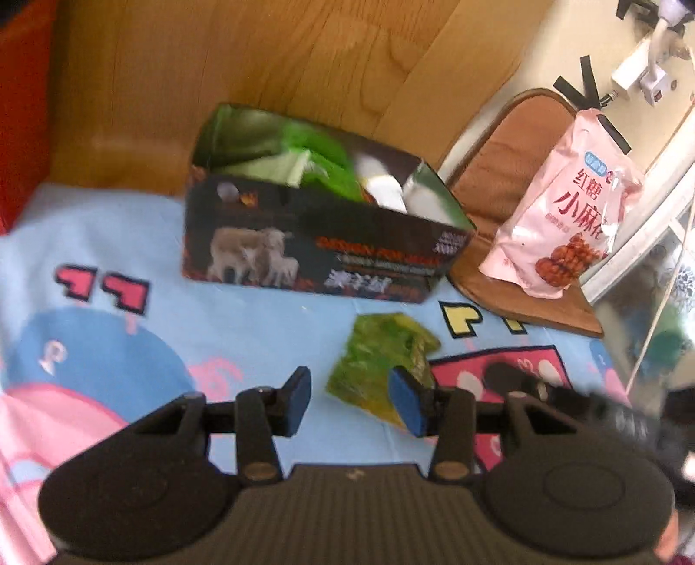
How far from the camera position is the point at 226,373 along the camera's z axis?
0.551 feet

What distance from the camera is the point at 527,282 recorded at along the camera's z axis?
0.36 m

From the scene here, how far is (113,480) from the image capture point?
45 mm

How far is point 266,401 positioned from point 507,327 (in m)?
0.28

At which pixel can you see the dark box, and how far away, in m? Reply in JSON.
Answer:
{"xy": [321, 243], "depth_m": 0.199}

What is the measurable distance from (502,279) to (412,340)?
0.626ft

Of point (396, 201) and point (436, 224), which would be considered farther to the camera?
point (396, 201)

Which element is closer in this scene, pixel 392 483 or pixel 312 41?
pixel 392 483

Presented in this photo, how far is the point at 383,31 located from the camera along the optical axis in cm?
19.5

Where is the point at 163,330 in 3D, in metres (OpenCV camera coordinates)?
(-0.112, 0.019, 0.165)

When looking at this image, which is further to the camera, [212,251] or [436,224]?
[436,224]

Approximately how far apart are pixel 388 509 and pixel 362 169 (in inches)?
11.69

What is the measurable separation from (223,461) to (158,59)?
11.48 inches

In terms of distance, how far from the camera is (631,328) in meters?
0.46

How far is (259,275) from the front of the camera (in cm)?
20.8

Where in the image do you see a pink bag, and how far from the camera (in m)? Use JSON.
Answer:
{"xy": [560, 217], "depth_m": 0.290}

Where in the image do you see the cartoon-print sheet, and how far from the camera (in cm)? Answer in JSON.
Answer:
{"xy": [130, 347], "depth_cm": 14.8}

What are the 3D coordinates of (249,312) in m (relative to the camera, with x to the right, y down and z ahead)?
(-0.068, 0.009, 0.200)

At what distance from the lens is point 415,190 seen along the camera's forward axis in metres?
0.30

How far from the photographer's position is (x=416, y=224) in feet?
0.67

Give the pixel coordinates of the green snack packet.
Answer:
(382, 365)
